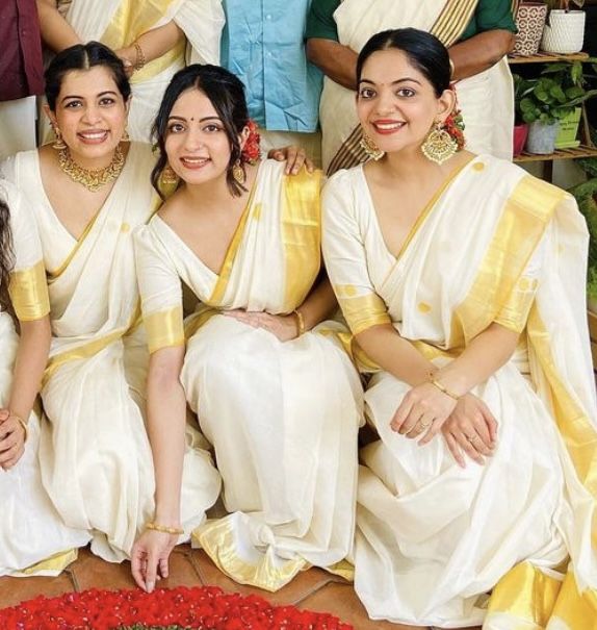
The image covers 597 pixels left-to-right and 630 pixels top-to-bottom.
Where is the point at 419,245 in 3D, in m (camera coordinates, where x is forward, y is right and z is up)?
(2.35, 0.27, 0.16)

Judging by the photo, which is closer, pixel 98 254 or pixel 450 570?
pixel 450 570

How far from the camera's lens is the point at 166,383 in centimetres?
241

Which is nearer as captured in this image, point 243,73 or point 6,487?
point 6,487

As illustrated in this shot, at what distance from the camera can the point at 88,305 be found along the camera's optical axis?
2.59 m

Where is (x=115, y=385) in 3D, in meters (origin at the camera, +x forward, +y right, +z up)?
(2.46, -0.43, -0.17)

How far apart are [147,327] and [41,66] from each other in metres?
0.76

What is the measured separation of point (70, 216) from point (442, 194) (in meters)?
0.92

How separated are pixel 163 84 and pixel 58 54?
1.38ft

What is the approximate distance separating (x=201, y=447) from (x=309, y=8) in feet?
4.11

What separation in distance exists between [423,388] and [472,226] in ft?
1.27

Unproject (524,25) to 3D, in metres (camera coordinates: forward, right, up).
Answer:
(3.46, 0.76, 0.97)

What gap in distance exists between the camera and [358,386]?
2.49m

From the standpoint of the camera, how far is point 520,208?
2.29m

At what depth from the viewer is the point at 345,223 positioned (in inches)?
94.9

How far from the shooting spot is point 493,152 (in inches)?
121

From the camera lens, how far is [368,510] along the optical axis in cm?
242

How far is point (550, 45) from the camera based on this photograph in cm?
351

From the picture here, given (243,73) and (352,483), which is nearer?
(352,483)

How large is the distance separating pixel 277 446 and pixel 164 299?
435mm

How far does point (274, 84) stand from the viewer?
9.56 ft
